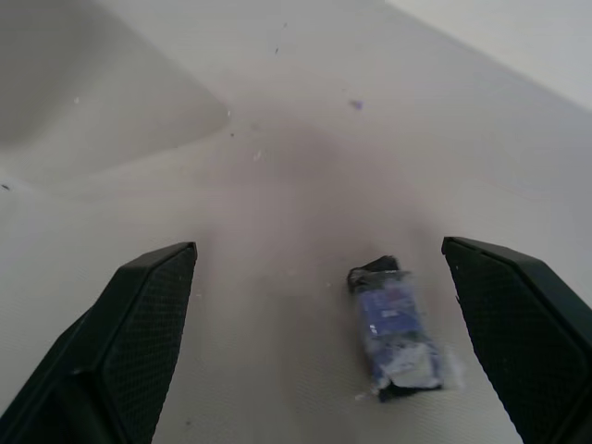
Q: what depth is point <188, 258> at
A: 9.6 centimetres
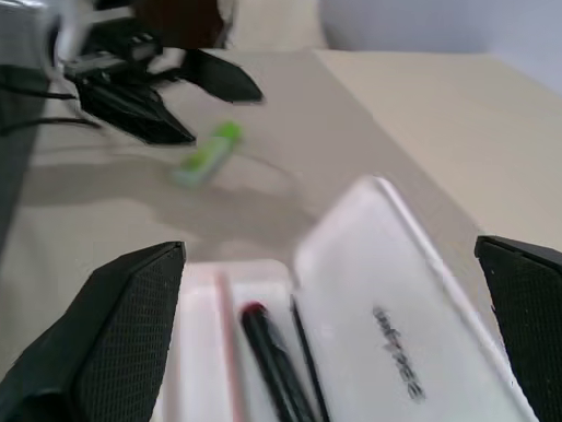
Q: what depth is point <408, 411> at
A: 19.5 centimetres
